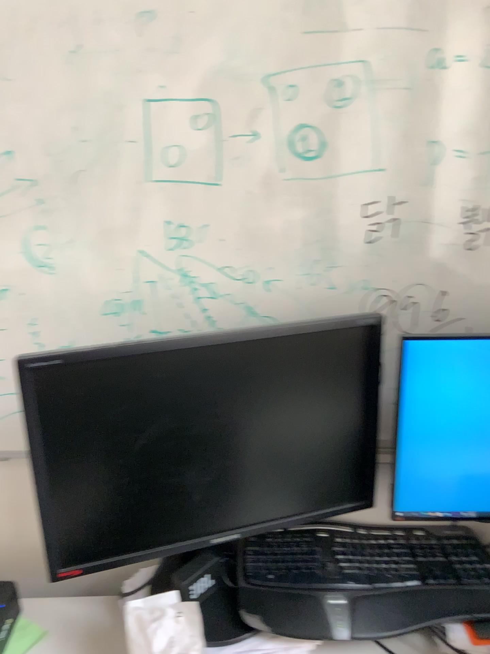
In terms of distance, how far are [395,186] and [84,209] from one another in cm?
53

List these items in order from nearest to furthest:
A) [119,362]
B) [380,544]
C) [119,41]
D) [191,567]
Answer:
[119,362], [119,41], [191,567], [380,544]

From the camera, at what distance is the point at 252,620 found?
90 cm

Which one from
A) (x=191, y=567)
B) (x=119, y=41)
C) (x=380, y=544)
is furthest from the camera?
(x=380, y=544)

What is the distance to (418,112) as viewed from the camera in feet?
2.89

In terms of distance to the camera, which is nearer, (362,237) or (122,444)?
(122,444)

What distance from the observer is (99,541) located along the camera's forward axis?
833mm

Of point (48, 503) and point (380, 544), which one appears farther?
point (380, 544)

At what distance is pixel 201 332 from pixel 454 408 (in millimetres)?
422

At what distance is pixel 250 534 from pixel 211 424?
0.25 metres

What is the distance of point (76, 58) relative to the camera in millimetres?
868

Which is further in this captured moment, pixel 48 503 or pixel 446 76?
pixel 446 76

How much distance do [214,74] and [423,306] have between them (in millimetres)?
537

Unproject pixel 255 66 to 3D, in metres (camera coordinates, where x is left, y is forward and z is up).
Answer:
(-0.02, 0.87, 0.40)

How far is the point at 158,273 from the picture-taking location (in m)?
0.97

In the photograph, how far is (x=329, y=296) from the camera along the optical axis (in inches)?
38.5

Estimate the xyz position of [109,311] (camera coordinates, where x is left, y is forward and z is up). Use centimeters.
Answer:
(25, 100, 1)

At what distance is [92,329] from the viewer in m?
1.00

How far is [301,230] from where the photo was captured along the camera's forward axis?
0.94m

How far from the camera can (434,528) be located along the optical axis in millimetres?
1107

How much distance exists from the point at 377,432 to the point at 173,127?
2.24ft

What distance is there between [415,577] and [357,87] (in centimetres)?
86

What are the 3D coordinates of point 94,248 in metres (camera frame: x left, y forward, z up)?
(0.26, 0.96, 0.13)
